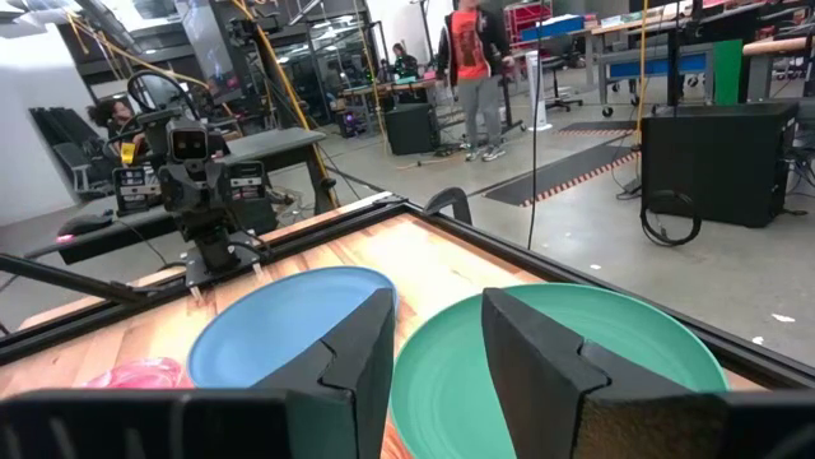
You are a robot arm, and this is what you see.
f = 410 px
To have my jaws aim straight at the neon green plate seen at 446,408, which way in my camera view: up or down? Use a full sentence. Pointing the TCP at the neon green plate seen at 446,408 means moving it in the image down.
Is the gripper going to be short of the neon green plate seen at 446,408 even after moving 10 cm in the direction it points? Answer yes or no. Yes.
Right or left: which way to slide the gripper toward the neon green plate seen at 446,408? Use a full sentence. With respect to the fingers, the neon green plate seen at 446,408 is located on the right.
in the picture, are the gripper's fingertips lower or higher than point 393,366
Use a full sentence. The gripper's fingertips are higher in the picture.
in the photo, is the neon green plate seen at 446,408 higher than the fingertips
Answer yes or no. No.
